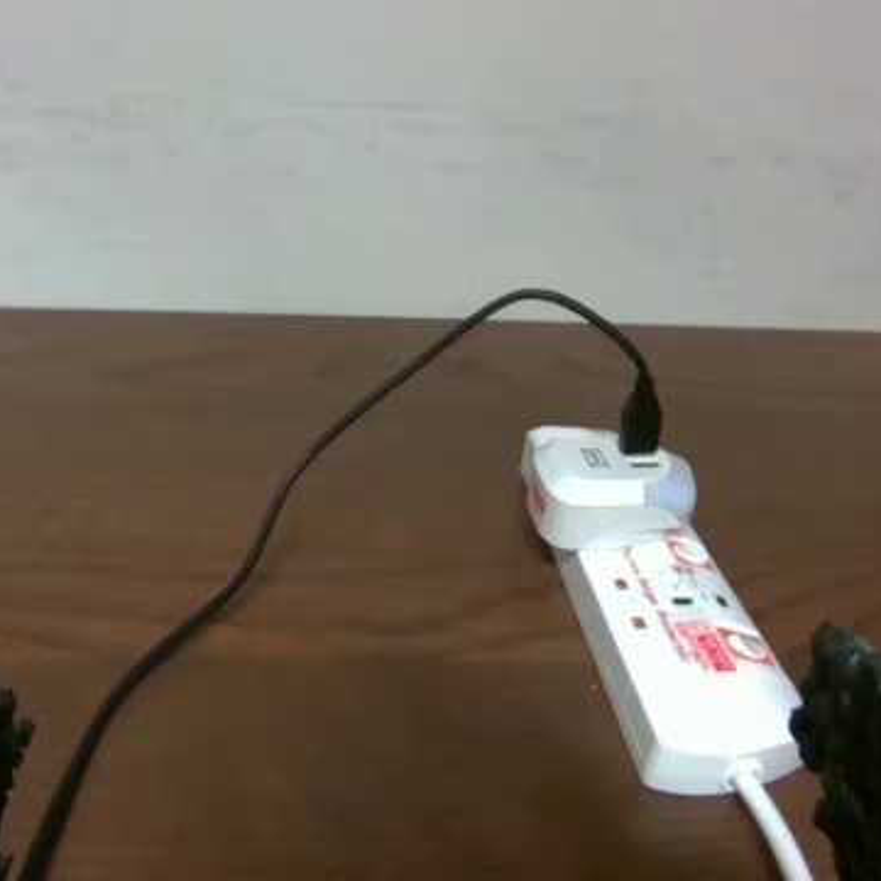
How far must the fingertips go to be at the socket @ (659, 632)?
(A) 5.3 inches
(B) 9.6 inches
(B)
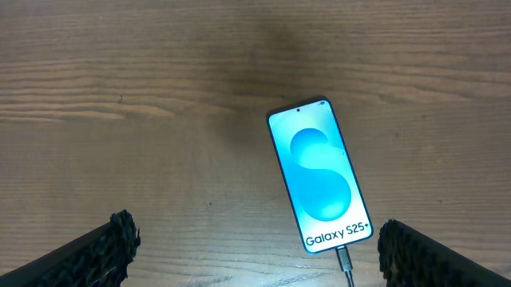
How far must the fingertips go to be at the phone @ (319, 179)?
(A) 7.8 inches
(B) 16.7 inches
(A)
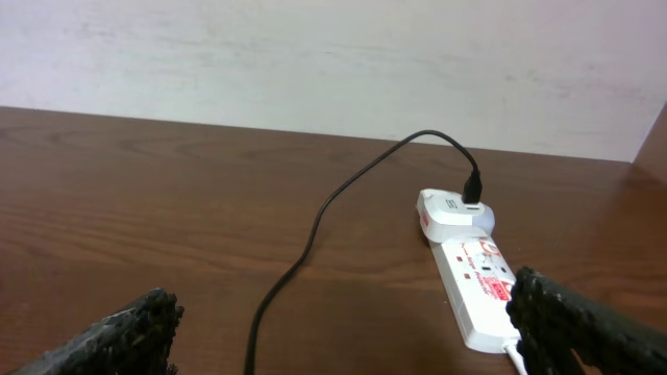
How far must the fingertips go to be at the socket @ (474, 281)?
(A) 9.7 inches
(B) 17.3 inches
(A)
